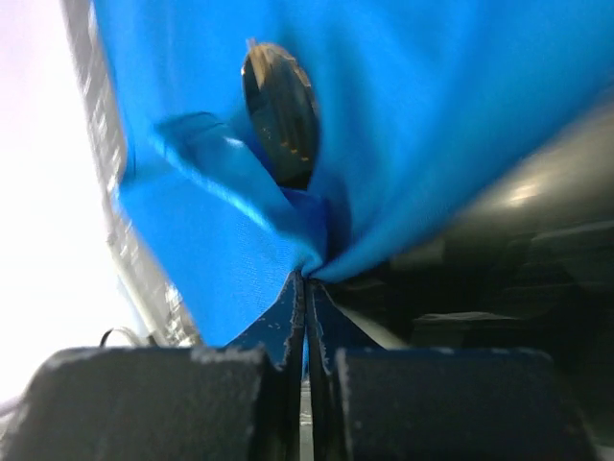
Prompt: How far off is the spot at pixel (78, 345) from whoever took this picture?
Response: I'd say 680 mm.

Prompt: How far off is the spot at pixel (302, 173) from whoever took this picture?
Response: I'd say 132 mm.

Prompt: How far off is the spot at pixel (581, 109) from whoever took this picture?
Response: I'd say 66 mm.

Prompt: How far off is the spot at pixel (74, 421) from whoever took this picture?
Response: I'd say 30 mm.

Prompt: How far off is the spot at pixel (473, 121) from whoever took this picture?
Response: I'd say 82 mm.

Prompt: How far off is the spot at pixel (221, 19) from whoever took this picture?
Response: I'd say 149 mm.

